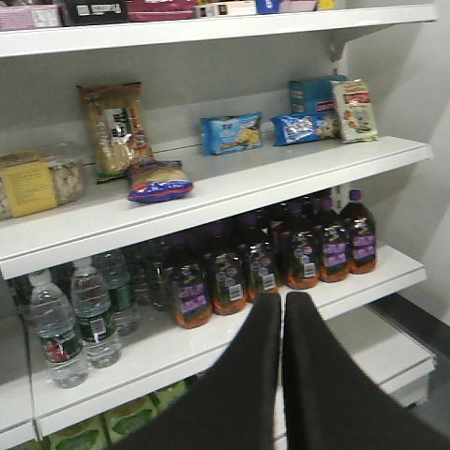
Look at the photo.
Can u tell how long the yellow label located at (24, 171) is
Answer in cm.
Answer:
11.3 centimeters
